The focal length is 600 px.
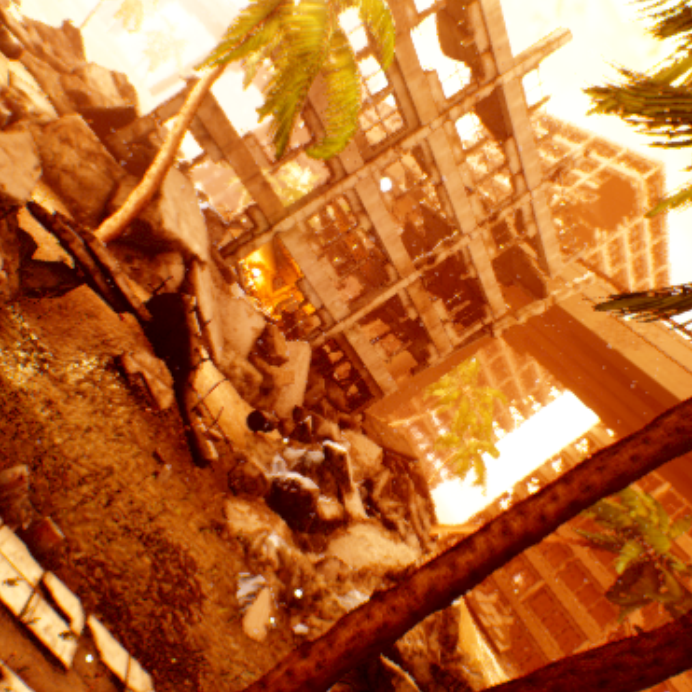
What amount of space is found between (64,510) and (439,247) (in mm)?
18401

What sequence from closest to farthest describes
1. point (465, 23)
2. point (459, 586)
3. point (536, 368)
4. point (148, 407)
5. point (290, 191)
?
point (459, 586)
point (148, 407)
point (465, 23)
point (290, 191)
point (536, 368)

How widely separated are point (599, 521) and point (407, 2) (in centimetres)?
2121

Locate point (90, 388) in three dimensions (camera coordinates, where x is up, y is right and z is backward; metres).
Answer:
(-0.62, -3.82, -9.42)

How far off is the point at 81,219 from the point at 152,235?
60.3 inches

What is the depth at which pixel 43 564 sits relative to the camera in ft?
20.7

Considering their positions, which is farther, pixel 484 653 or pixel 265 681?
pixel 484 653

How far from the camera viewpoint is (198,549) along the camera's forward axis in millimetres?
8937

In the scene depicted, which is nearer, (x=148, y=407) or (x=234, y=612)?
(x=234, y=612)

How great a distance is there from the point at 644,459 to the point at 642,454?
5cm

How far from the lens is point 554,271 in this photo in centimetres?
2624

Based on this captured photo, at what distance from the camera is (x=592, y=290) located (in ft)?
118

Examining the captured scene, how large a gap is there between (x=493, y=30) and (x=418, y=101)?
328 centimetres

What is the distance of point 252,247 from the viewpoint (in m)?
19.6

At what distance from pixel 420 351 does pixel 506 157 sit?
9.85 metres

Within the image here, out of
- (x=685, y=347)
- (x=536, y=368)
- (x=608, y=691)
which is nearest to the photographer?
(x=608, y=691)

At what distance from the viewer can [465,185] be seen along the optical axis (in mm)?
21670

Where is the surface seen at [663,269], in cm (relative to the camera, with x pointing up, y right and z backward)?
(970, 3987, -7145)

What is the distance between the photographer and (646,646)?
2.84 metres

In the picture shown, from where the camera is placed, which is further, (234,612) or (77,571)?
(234,612)

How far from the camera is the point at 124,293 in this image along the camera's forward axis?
10.4m

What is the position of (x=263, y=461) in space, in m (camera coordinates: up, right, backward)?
(-2.64, -1.83, -14.19)

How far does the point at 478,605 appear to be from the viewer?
136 feet
